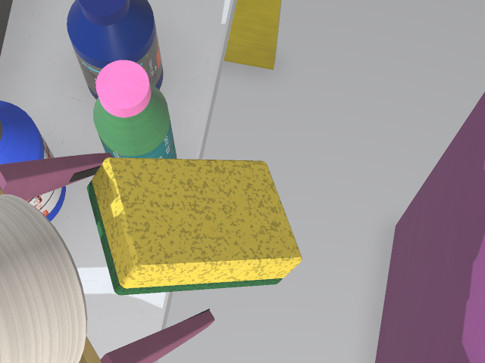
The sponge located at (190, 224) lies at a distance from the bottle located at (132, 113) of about 105 millimeters.
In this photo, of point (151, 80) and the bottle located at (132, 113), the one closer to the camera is the bottle located at (132, 113).
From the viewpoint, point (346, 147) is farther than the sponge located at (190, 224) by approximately 1016 millimeters.
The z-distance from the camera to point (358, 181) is 1450 millimeters.
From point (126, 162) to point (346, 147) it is 1038 millimeters.
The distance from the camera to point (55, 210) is 643 millimeters.
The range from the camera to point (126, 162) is 452 millimeters.
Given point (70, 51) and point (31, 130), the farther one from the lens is point (70, 51).
